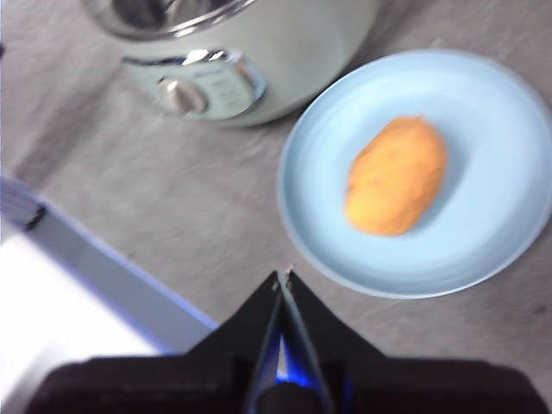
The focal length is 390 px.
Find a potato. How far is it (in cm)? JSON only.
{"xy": [398, 172], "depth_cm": 26.1}
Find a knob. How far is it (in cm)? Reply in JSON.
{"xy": [178, 94], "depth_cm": 30.9}
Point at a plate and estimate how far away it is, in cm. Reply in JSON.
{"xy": [489, 210], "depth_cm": 28.3}
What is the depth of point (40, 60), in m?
0.566
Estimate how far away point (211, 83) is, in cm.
29.8
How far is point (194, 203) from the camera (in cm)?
38.0
